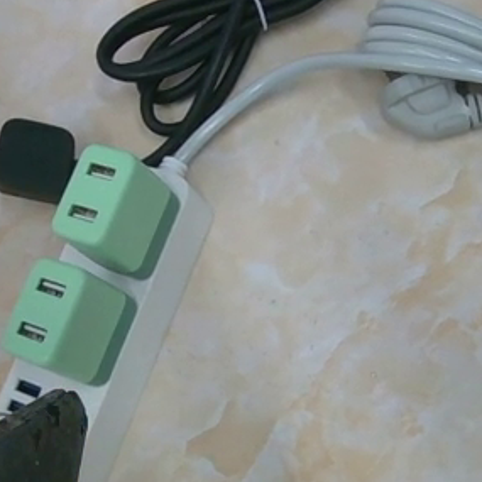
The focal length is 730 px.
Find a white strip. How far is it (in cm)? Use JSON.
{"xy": [161, 278], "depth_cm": 32.4}
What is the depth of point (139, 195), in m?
0.290
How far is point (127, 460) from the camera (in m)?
0.332
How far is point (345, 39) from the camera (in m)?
0.362
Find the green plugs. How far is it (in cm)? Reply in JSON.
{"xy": [70, 323], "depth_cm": 27.1}
